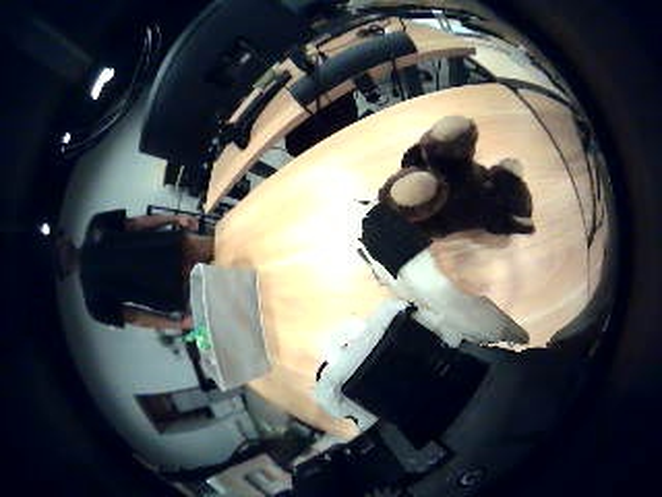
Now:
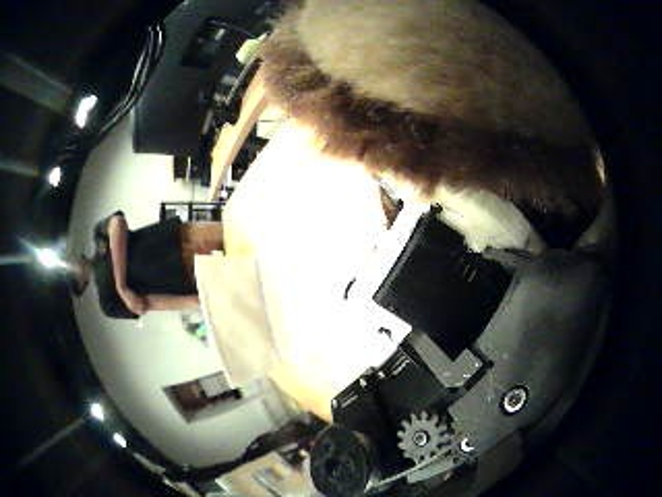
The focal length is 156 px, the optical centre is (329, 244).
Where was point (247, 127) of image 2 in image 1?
[258, 153]
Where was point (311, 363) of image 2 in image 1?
[301, 364]
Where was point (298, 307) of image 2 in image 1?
[294, 313]
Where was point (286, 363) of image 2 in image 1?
[275, 369]
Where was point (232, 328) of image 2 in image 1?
[230, 332]
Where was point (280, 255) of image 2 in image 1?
[280, 269]
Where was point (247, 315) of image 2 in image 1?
[243, 321]
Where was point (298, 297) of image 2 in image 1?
[295, 304]
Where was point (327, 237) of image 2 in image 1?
[324, 256]
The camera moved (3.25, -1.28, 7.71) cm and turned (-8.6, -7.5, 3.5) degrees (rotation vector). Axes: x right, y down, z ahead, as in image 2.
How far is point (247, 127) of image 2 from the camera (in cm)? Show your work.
Match in image 1: (258, 153)
Lens distortion: too large to triangulate
Estimated depth: about 32.4 cm
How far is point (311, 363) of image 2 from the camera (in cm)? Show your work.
Match in image 1: (301, 364)
Lens distortion: too large to triangulate
Estimated depth: about 27.8 cm
